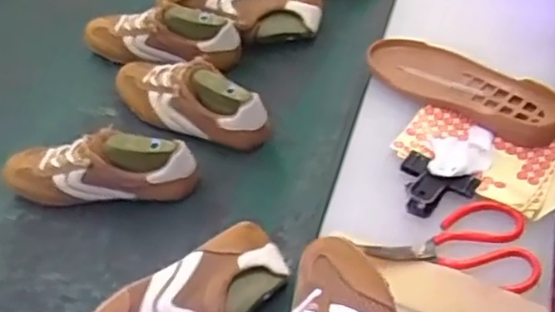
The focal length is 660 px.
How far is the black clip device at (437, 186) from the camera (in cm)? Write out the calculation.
Opposite edges: (400, 165), (474, 195)
Physical size: about 9.0 cm
Size in pixels = sqrt((474 - 400)^2 + (195 - 165)^2) = 80 px
Distance = focal length * physical size / size in pixels = 660 * 9.0 / 80 = 74.2 cm
